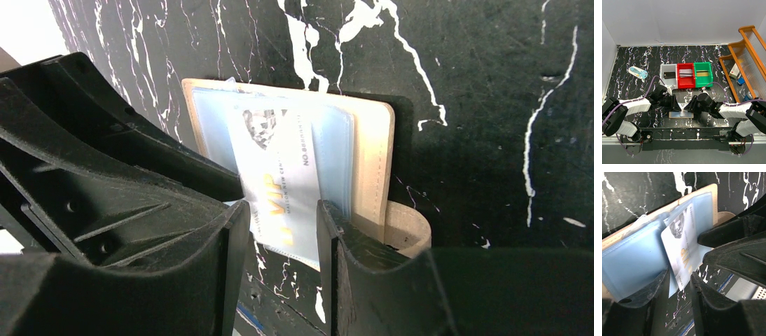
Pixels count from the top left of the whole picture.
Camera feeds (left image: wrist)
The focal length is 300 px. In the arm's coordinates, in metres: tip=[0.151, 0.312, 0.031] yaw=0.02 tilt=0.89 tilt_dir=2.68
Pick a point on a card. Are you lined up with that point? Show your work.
Card: at (280, 168)
Going straight down, the gripper lands at: (299, 197)
Offset right in the image ≈ -0.012 m
Offset up in the image ≈ 0.012 m
Image right, in the arm's axes = (cos(yaw), sin(yaw)) = (cos(0.02), sin(0.02)) = (1.000, 0.020)
Image up, in the arm's axes = (-sin(yaw), cos(yaw)) = (-0.020, 1.000)
Move = offset right × image right + offset up × image up = -0.012 × (1.000, 0.020) + 0.012 × (-0.020, 1.000) = (-0.012, 0.012) m
Target = tip + move = (0.151, 0.312) + (-0.012, 0.012) = (0.139, 0.324) m
Distance to move = √((-0.012)² + 0.012²) = 0.017 m
Lined up (within 0.02 m)? 0.017 < 0.02, so yes
